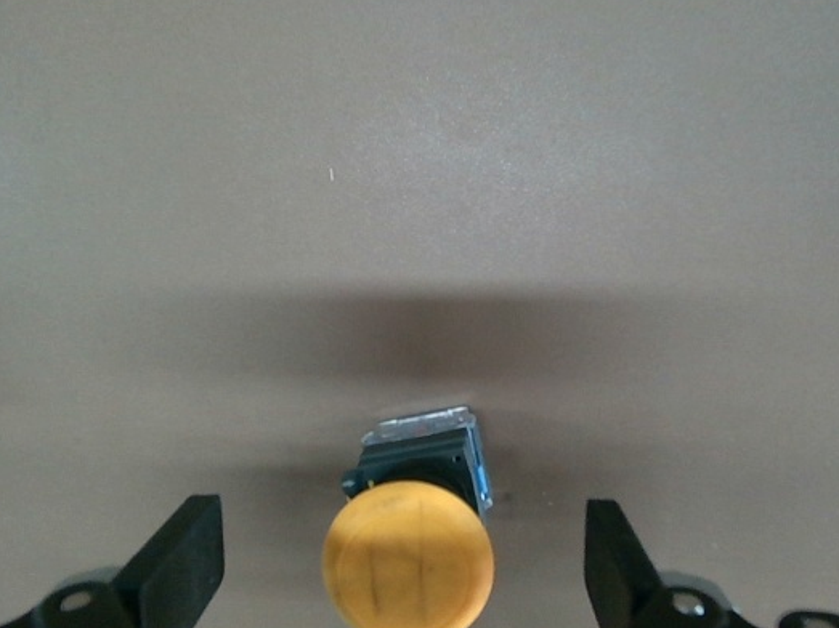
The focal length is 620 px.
How far back from the lens is the yellow cap (cm)?
13.1 cm
